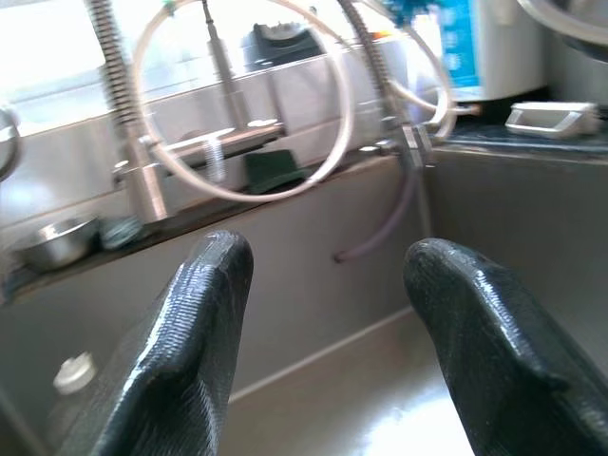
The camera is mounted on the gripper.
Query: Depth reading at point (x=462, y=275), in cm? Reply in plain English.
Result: The distance between the lens and point (x=462, y=275) is 7.6 cm.
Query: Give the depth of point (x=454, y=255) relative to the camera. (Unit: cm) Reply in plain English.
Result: The distance between the lens and point (x=454, y=255) is 8.4 cm.
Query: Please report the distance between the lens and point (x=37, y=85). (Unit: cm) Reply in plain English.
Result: The distance from the camera to point (x=37, y=85) is 44.6 cm.
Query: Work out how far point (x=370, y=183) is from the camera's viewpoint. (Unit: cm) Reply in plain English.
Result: Point (x=370, y=183) appears at a camera distance of 46.4 cm.
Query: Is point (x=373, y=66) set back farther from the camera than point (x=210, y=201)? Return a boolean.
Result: False
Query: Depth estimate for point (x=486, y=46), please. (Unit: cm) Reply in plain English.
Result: Looking through the camera, point (x=486, y=46) is about 40.5 cm away.
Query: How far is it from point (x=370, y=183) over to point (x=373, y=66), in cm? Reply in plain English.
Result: The distance of point (x=370, y=183) from point (x=373, y=66) is about 16.7 cm.
